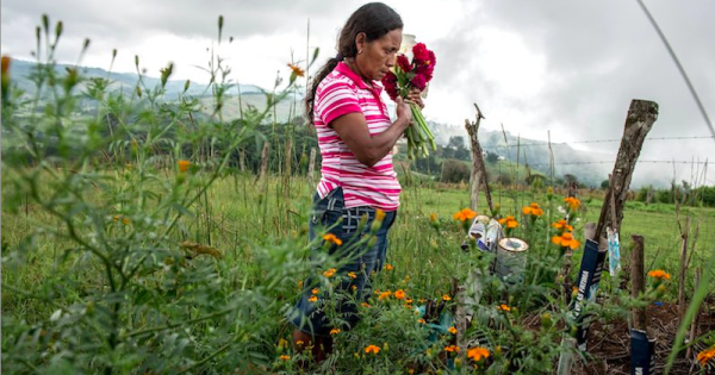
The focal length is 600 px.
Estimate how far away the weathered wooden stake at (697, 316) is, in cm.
244.1
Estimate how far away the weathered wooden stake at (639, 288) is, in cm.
212.3
